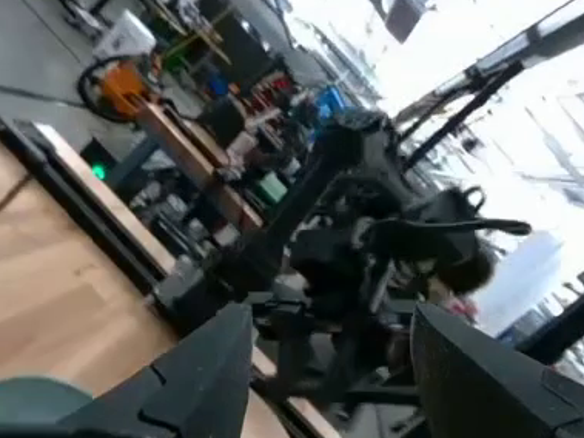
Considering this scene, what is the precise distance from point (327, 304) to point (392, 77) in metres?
5.29

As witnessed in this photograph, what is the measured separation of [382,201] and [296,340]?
17.3cm

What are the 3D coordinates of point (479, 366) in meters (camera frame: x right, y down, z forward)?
(0.028, 0.022, 0.074)

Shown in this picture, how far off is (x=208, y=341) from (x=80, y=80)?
4624mm

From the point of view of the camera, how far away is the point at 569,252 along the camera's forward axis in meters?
4.93

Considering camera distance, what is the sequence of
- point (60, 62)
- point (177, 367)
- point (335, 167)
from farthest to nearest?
point (60, 62) > point (335, 167) > point (177, 367)

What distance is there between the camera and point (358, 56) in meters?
5.38

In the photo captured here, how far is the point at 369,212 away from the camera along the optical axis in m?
0.53

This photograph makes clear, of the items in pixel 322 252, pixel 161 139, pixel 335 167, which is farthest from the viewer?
pixel 161 139

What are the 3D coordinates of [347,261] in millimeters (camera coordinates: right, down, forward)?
(49, 38, 440)

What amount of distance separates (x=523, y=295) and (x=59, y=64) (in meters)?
4.71

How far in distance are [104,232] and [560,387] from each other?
2.398 ft

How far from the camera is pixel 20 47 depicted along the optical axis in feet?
12.04

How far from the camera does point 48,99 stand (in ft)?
11.09

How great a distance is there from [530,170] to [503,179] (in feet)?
0.94

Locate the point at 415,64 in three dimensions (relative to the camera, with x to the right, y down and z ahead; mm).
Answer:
(1296, -1623, 5303)

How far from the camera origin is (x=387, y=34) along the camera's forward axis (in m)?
5.30

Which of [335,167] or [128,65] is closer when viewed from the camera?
[335,167]

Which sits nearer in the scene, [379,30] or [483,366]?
[483,366]

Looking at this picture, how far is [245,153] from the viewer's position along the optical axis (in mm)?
2102

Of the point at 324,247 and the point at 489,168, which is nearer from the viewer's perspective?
the point at 324,247

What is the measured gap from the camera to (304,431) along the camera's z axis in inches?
30.18

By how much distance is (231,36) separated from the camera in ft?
16.97
